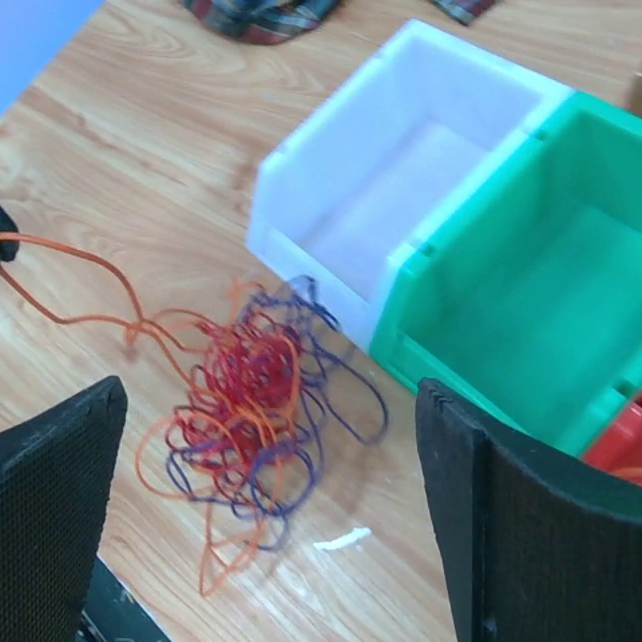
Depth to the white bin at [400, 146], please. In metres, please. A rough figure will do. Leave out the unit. 0.43
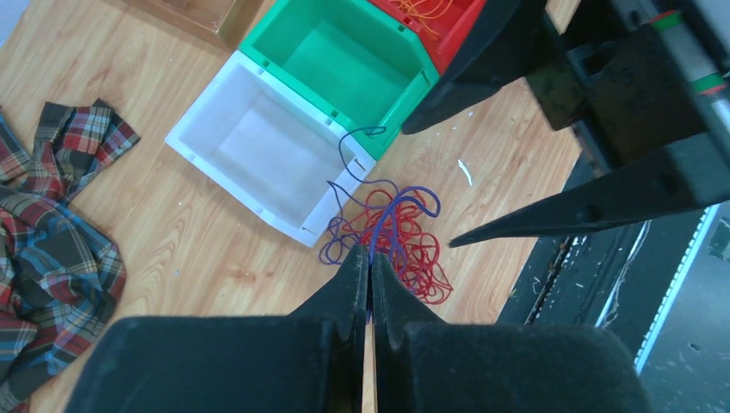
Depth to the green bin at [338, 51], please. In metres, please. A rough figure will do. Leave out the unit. 0.46
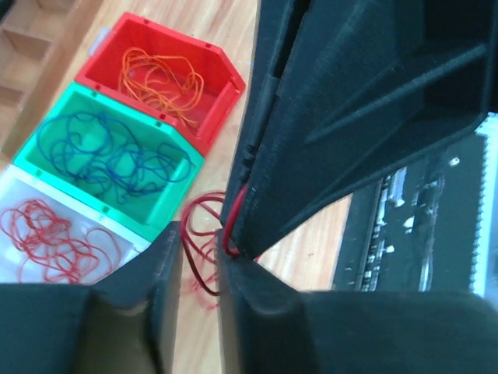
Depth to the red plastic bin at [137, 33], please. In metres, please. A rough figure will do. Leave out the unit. 0.44
